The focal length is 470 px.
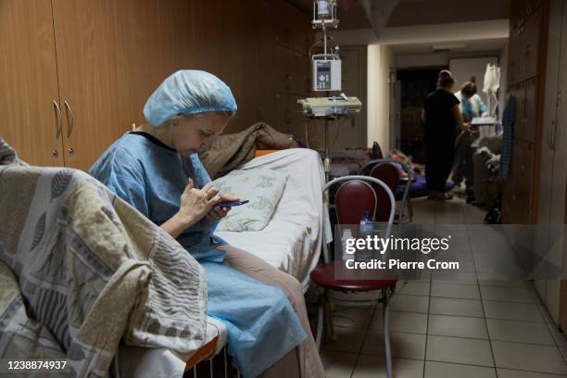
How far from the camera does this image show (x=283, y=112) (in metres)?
4.41

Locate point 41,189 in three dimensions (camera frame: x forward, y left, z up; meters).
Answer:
(0.92, 0.47, 0.00)

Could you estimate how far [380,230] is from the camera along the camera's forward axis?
7.86 feet

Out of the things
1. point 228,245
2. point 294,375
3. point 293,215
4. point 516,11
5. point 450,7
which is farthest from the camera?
point 450,7

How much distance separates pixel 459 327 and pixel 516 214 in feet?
4.71

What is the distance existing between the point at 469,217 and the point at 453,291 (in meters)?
2.20

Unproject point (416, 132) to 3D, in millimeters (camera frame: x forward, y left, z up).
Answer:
(10156, -2852, 1202)

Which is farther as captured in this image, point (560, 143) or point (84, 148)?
point (560, 143)

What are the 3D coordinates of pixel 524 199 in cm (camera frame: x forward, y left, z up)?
(323, -165, -7)

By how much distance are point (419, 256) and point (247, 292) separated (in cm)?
230

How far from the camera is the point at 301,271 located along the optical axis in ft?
7.09

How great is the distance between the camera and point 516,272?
130 inches

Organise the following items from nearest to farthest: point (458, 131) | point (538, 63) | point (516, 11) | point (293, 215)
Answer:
point (293, 215) → point (538, 63) → point (516, 11) → point (458, 131)

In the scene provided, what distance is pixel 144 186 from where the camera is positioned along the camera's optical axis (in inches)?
56.2

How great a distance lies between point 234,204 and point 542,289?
2.16m

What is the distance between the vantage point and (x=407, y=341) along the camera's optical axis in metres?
2.36

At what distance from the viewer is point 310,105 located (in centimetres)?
249

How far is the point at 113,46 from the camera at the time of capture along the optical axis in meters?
2.16

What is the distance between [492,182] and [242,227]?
3.74 metres

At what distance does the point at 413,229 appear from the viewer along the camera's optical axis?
358cm

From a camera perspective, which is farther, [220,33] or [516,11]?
[516,11]

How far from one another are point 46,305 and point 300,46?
444 cm

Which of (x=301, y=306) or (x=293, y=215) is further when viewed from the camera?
(x=293, y=215)
